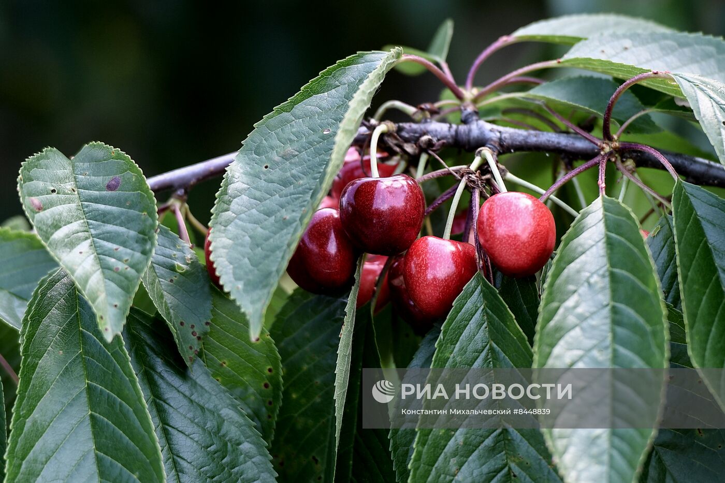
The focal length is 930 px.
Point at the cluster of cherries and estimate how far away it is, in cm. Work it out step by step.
Pixel: (416, 258)
Endpoints: (300, 240), (552, 244)
Apparent size = sqrt((552 - 300)^2 + (244 - 240)^2) = 252 px
True size: about 6.7 cm
Depth = focal length * true size / apparent size = 930 * 6.7 / 252 = 24.7 cm
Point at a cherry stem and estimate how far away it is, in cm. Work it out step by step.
Pixel: (458, 197)
Endpoints: (443, 238), (483, 148)
Apparent size = sqrt((483 - 443)^2 + (238 - 148)^2) = 98 px
True size: about 2.8 cm
Depth = focal length * true size / apparent size = 930 * 2.8 / 98 = 26.6 cm
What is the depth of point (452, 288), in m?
0.242
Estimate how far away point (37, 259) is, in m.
0.316
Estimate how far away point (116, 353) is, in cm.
23.5
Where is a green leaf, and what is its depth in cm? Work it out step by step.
Pixel: (287, 177)
Endpoints: (226, 288), (359, 53)
Apparent size = sqrt((359 - 226)^2 + (288 - 53)^2) = 270 px
True size: about 6.8 cm
Depth = focal length * true size / apparent size = 930 * 6.8 / 270 = 23.4 cm
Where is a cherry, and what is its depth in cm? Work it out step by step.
Pixel: (516, 233)
Endpoints: (498, 193), (535, 273)
Apparent size = sqrt((535 - 498)^2 + (273 - 193)^2) = 88 px
True size: about 2.2 cm
Depth = focal length * true size / apparent size = 930 * 2.2 / 88 = 23.3 cm
